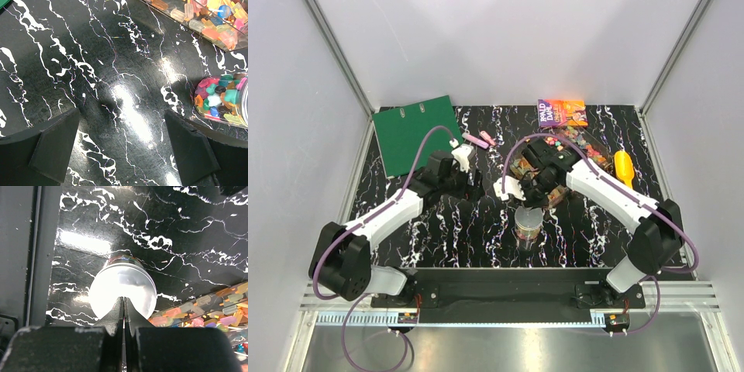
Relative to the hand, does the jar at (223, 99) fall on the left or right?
Right.

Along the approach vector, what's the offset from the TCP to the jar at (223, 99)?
Close to 55 millimeters.

